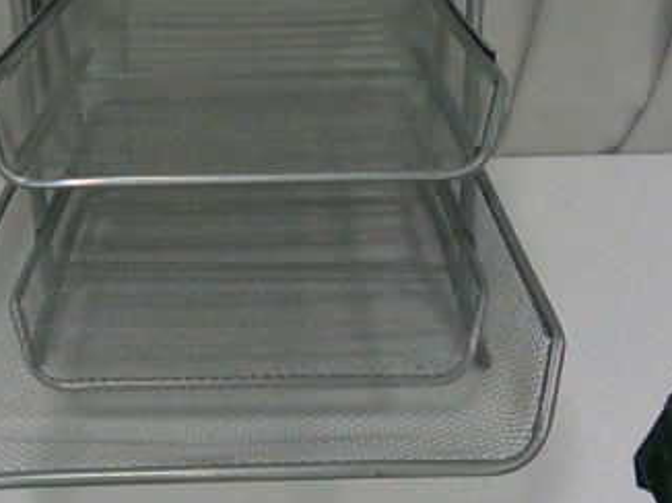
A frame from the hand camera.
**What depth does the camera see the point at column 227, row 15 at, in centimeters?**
The estimated depth of the point at column 227, row 15 from the camera is 68.2 centimetres.

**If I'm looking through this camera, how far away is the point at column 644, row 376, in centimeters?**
The depth of the point at column 644, row 376 is 54.6 centimetres.

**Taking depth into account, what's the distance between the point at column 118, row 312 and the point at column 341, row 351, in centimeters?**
The direct distance between the point at column 118, row 312 and the point at column 341, row 351 works out to 15.8 centimetres.

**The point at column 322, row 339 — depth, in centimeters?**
The point at column 322, row 339 is at a depth of 55.5 centimetres.

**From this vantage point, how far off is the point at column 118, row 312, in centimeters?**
The distance from the camera to the point at column 118, row 312 is 56.6 centimetres.

